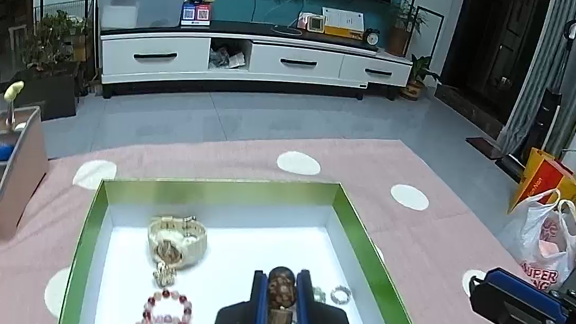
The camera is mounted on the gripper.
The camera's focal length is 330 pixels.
Query: ok so the TV cabinet at (x=248, y=59) and the pink organiser at (x=14, y=173), which one is further away from the camera in this shot
Result: the TV cabinet
Query: Give me the direct distance from the green box at (x=352, y=226) to the TV cabinet at (x=248, y=59). Measure in meters.
Result: roughly 1.660 metres
Query: Between the pink organiser at (x=14, y=173) and the gold watch at (x=176, y=242), how far is it (meters)?
Result: roughly 0.244 metres
Query: Not the length, the width: how wide is the gold watch at (x=176, y=242) (meters)?
Result: roughly 0.062 metres
Query: Say the depth of the gold watch at (x=176, y=242). Measure in meters.
Result: roughly 0.314 metres
Query: Need depth of the green box at (x=352, y=226) from the camera. Measure in meters.
Result: roughly 0.350 metres
